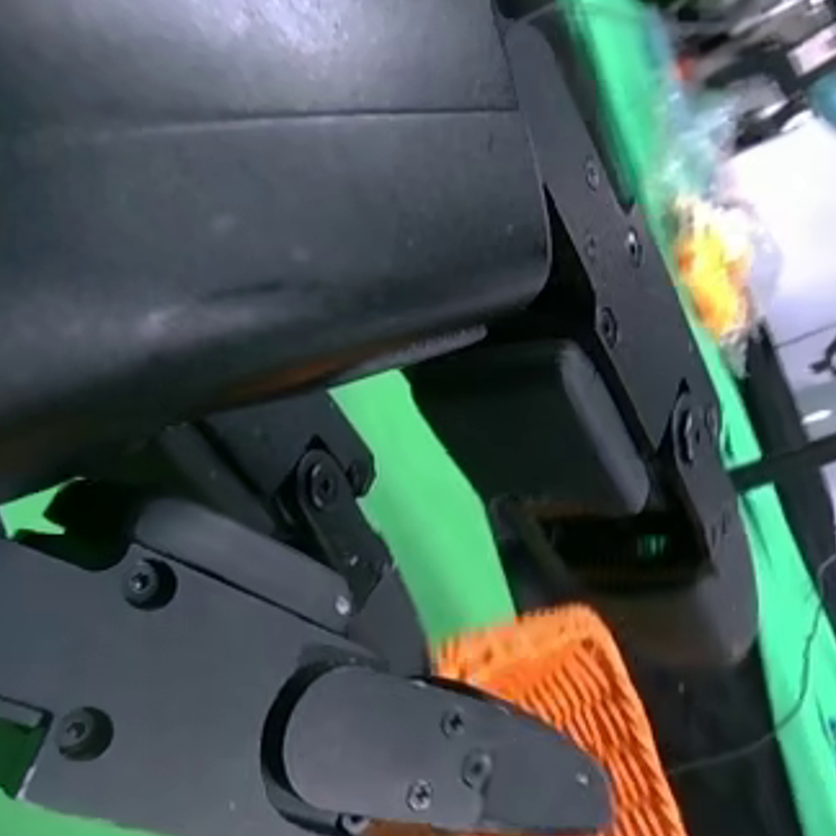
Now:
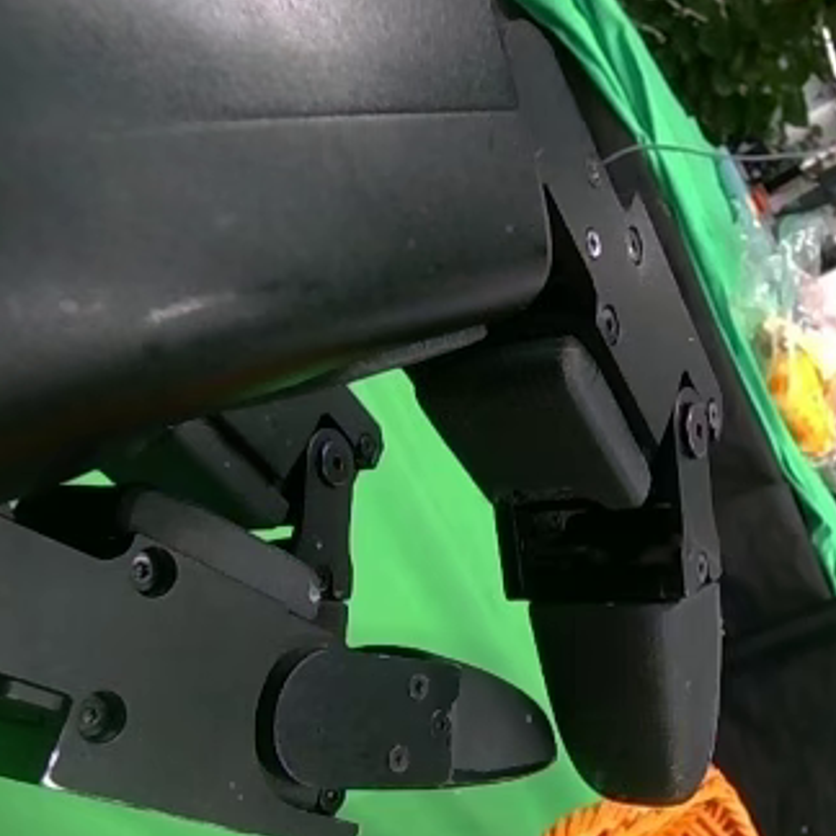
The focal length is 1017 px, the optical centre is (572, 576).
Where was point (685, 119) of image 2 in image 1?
out of view
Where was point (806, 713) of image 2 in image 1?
hidden
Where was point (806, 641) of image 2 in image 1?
hidden
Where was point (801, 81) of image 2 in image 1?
out of view
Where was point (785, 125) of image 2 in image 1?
out of view
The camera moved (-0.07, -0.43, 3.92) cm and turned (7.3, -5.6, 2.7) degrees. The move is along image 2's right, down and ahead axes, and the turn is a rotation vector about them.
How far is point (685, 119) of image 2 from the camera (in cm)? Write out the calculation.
Same point in image 1: out of view, so can't triangulate
Estimated depth ≈ 109.5 cm
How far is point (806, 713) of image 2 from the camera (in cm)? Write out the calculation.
Same point in image 1: hidden, so can't triangulate
Estimated depth ≈ 85.3 cm
